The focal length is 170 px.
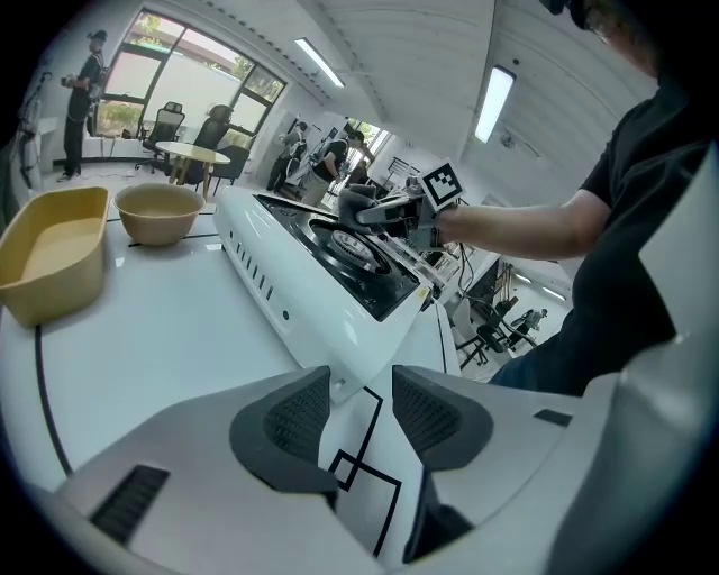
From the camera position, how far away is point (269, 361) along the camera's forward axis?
0.143 meters

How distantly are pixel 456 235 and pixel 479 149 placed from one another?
3752 millimetres

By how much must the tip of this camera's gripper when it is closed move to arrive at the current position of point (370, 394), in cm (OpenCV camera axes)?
(0.3, 7.6, 6.8)

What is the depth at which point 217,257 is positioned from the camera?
19.0 centimetres

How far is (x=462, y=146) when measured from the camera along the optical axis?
223.7 centimetres

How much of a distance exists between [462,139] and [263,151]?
4171 mm

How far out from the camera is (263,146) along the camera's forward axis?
9.868ft

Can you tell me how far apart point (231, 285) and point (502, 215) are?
0.427 m

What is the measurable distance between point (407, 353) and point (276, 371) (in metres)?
0.220

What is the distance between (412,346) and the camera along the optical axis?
31.2cm

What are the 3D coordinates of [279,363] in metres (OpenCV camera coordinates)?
(-0.079, 0.077, 0.148)

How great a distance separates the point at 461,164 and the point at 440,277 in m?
2.543

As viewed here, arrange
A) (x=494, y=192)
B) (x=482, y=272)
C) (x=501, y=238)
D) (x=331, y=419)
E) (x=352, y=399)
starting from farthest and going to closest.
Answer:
(x=482, y=272), (x=494, y=192), (x=501, y=238), (x=352, y=399), (x=331, y=419)

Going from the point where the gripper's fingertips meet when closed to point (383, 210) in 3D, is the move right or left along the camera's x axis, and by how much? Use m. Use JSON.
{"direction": "right", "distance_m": 0.032}

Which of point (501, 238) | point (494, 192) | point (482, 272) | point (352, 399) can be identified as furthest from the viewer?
point (482, 272)

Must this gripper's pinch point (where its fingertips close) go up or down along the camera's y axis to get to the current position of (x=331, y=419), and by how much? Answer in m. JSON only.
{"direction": "down", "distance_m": 0.074}

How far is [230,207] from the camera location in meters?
0.175

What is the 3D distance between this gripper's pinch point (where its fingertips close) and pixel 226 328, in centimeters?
14.2

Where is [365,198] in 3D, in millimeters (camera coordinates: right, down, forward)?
(9, -154, 281)

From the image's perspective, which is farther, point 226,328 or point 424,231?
point 424,231

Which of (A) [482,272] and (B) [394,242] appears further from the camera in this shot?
(A) [482,272]

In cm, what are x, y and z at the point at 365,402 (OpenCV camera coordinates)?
(0.6, 13.2, 16.7)

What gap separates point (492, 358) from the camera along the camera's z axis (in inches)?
120.41

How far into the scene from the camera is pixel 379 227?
30.9 cm

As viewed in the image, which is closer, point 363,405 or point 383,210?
point 363,405

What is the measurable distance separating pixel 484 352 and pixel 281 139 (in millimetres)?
6672

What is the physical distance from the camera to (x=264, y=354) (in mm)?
145
